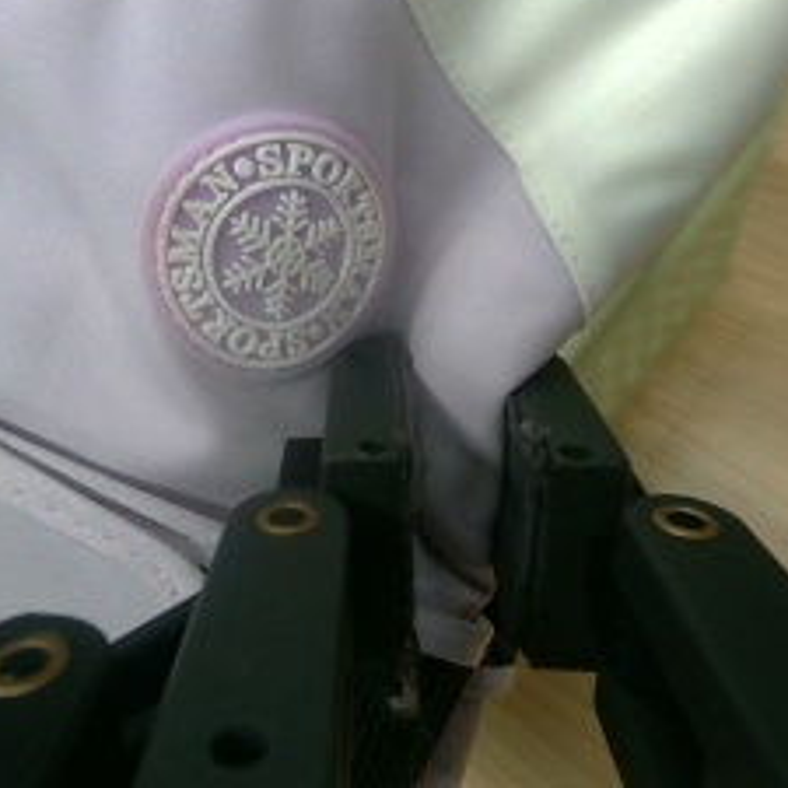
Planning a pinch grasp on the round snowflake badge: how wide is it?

approximately 2.8 cm

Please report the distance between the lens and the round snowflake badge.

approximately 9.0 cm

